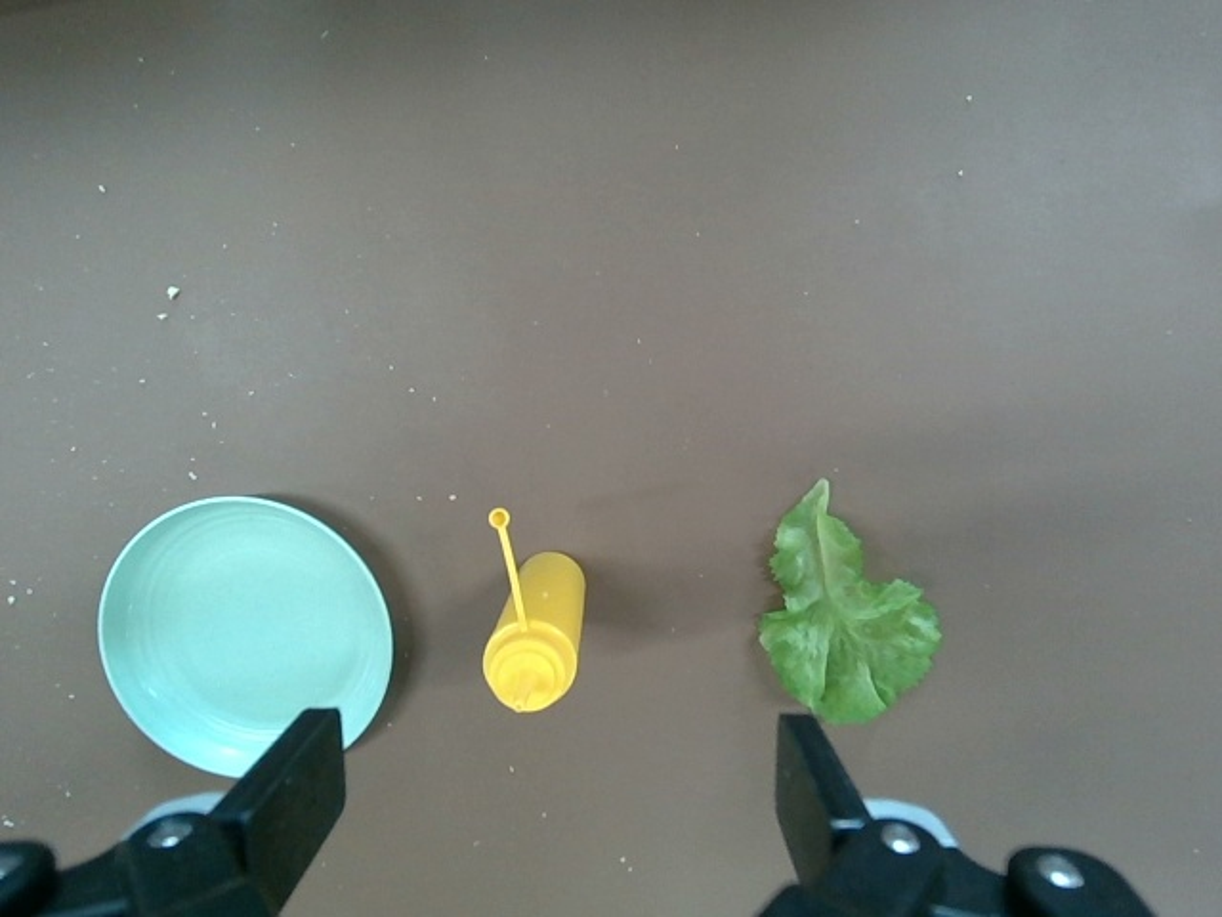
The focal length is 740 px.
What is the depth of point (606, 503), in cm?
50.2
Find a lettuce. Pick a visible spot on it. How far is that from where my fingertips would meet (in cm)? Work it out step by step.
Where the fingertips would meet: pixel (567, 730), depth ~ 16.4 cm
Lettuce: pixel (850, 640), depth ~ 50.4 cm
Ahead = object depth - fingertip depth = 50.4 - 16.4 = 34.0 cm
Right of the fingertips ~ 17.1 cm
Down from the fingertips ~ 6.3 cm
Straight-line distance = sqrt(ahead**2 + right**2 + down**2) = sqrt(34.0**2 + 17.1**2 + 6.3**2) = 38.6 cm
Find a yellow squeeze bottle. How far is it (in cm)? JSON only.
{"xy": [531, 648], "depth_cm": 36.0}
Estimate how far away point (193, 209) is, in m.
0.477
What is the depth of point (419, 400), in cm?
49.3
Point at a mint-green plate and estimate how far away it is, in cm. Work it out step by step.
Pixel: (243, 619)
Opposite edges: (106, 668), (381, 594)
Size in pixels = sqrt((381 - 106)**2 + (668 - 594)**2) = 285 px
Real size ~ 19.4 cm
Distance = focal length * real size / size in pixels = 740 * 19.4 / 285 = 50.4 cm
